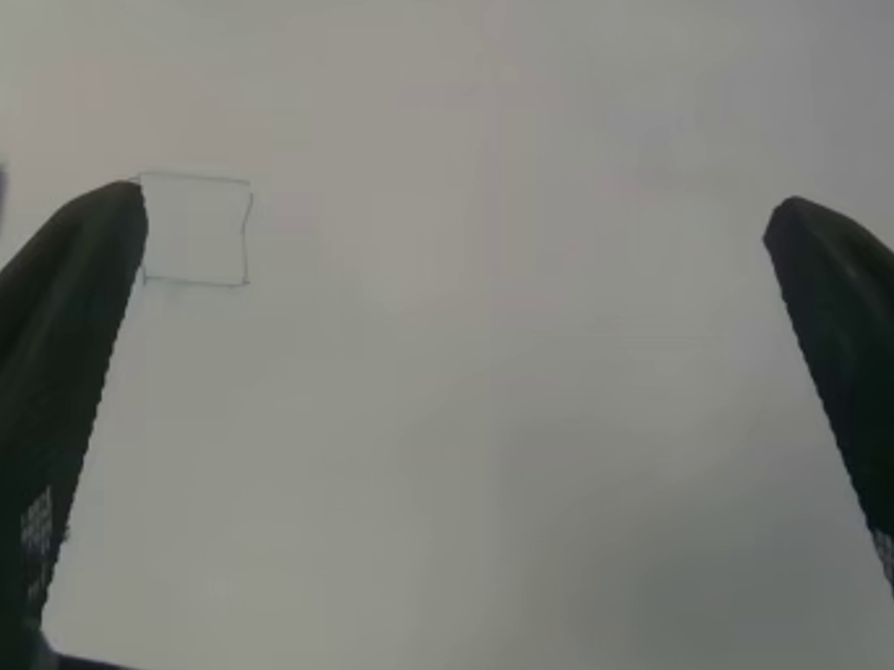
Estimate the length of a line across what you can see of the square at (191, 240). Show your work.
Physical size ≈ 4.9 cm
Edge pixels: (189, 284), (196, 174)
Apparent size = √((196 - 189)² + (284 - 174)²) = 110 px
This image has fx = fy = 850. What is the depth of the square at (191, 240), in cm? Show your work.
Distance from the camera = focal length × physical size / apparent size = 850 × 4.9 / 110 = 37.9 cm
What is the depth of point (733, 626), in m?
0.389
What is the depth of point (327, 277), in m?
0.381
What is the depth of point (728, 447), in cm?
39.3
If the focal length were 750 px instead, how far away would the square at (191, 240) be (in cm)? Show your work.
Distance from the camera = focal length × physical size / apparent size = 750 × 4.9 / 110 = 33.4 cm
